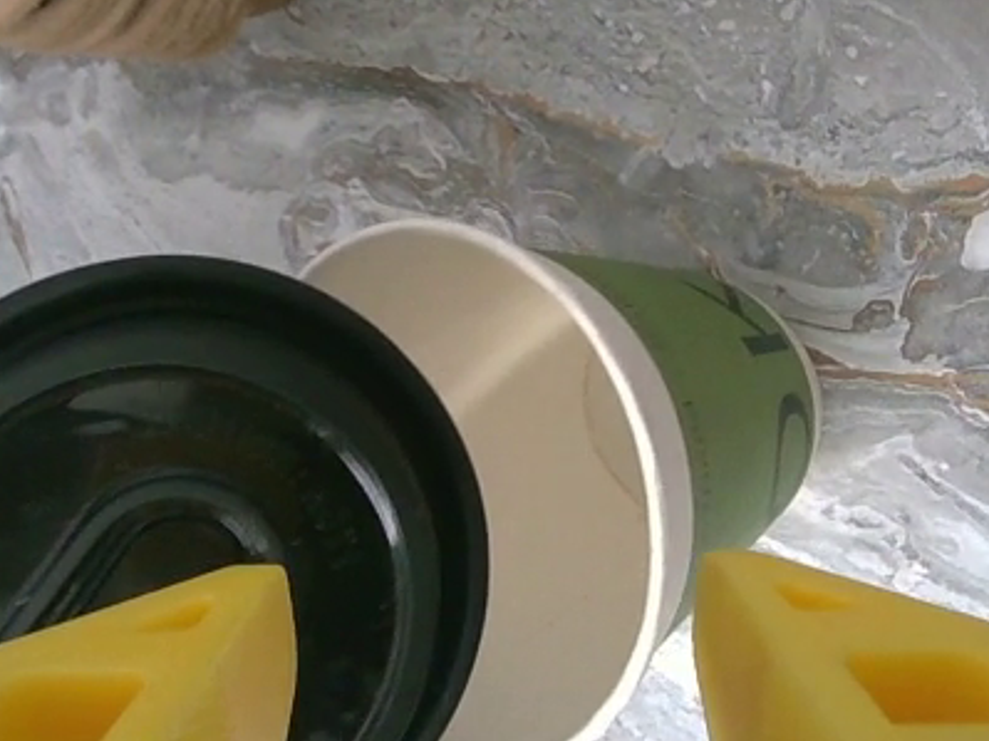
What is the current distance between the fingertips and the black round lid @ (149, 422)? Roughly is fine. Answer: around 5 cm
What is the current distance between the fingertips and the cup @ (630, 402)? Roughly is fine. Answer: around 4 cm
